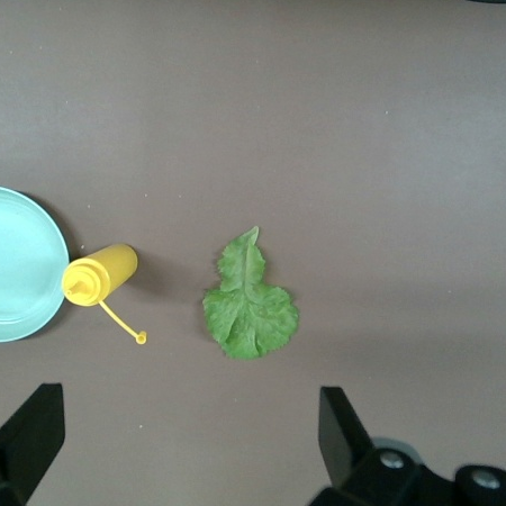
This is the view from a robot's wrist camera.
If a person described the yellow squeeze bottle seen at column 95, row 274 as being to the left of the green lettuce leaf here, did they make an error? no
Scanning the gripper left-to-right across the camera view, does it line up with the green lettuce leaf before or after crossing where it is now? after
